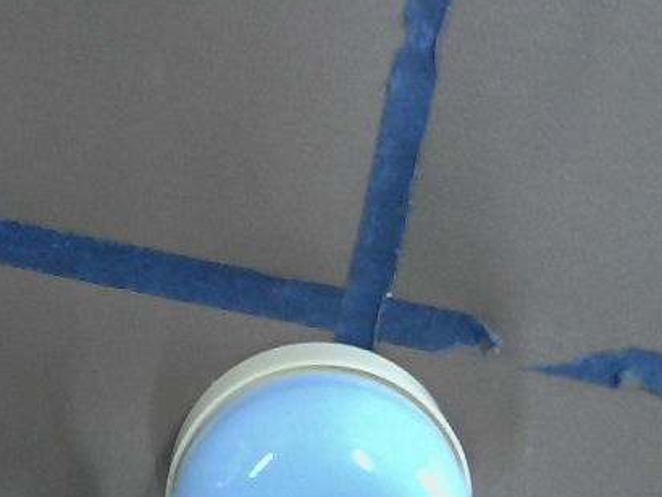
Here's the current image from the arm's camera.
**Question:** i need the depth for the spot at pixel (x=486, y=438)
Report lengths in inches.
**Answer:** approx. 6.7 inches

**Question:** Distance, the spot at pixel (x=87, y=320) to the spot at pixel (x=67, y=296)? Report lengths in inches.
**Answer:** approx. 0.3 inches

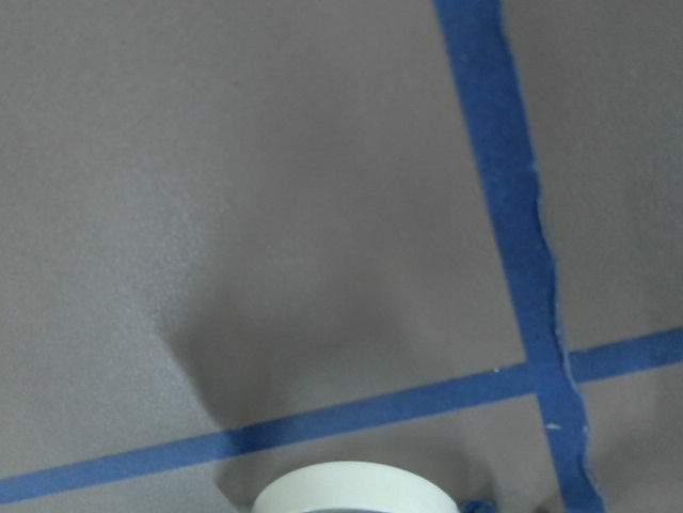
**Question:** i need the depth for the spot at pixel (x=554, y=49)
Report lengths in inches.
**Answer:** approx. 3.2 inches

**Question:** Distance, the tape crossing near (x=538, y=375) to the spot at pixel (x=515, y=310)? Report lengths in inches.
**Answer:** approx. 0.8 inches

